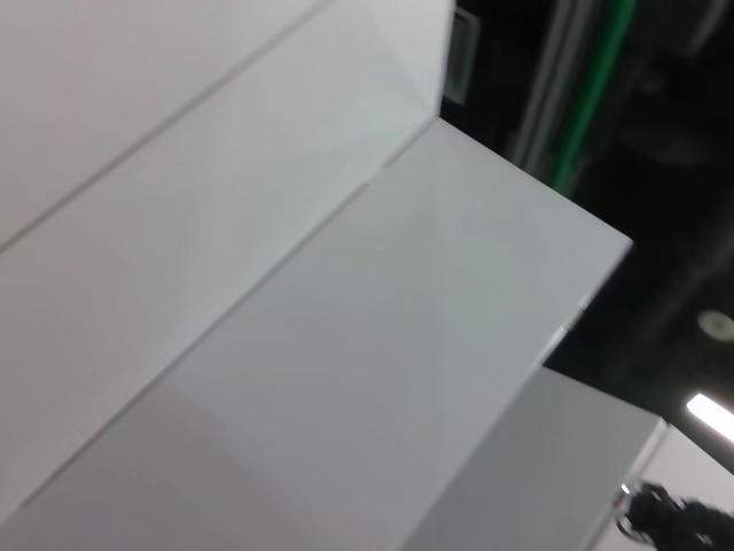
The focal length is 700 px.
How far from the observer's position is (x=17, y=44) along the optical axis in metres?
0.533

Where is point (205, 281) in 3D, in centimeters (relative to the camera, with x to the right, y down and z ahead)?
(-20.5, 0.4, 93.4)

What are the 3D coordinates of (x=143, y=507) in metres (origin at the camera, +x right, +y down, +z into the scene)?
(-0.272, 0.290, 0.892)

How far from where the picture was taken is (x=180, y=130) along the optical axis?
2.416 ft

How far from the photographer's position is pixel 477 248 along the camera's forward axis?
3.716 ft

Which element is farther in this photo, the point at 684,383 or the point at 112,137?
the point at 684,383

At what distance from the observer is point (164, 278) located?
85.6 centimetres

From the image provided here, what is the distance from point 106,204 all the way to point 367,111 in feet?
1.520

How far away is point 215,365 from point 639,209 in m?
3.012

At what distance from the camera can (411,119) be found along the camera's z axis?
1.181 meters

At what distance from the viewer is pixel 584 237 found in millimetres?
1169

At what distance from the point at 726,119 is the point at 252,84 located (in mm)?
2738

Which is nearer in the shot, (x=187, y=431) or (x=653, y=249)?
(x=187, y=431)

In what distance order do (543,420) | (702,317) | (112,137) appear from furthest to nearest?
(702,317)
(543,420)
(112,137)

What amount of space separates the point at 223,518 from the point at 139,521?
103 millimetres

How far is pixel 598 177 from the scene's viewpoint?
11.529ft

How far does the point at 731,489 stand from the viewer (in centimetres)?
152.1

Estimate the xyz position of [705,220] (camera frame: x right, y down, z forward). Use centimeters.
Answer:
(162.9, -27.2, 331.8)

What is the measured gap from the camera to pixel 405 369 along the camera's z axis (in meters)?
1.026

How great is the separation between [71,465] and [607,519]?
1081 millimetres

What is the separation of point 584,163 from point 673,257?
0.680 meters

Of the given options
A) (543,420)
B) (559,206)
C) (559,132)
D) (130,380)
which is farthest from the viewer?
(559,132)
